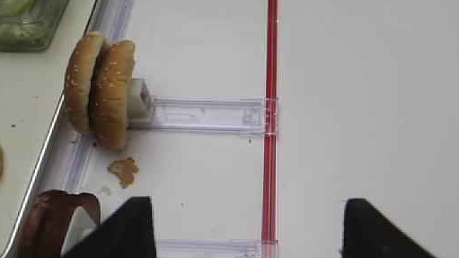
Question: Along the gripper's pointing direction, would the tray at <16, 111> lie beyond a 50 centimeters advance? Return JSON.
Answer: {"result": false}

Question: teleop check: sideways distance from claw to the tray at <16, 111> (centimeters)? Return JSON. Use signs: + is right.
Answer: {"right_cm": -20.5}

